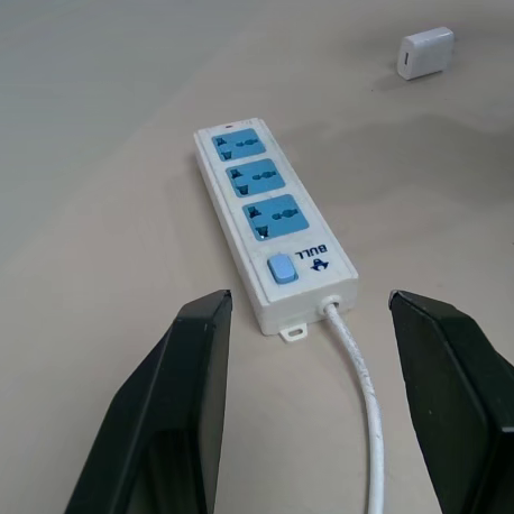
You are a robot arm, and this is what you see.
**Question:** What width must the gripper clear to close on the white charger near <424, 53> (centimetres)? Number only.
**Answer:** 5.2

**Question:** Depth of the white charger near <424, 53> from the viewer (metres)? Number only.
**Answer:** 0.391

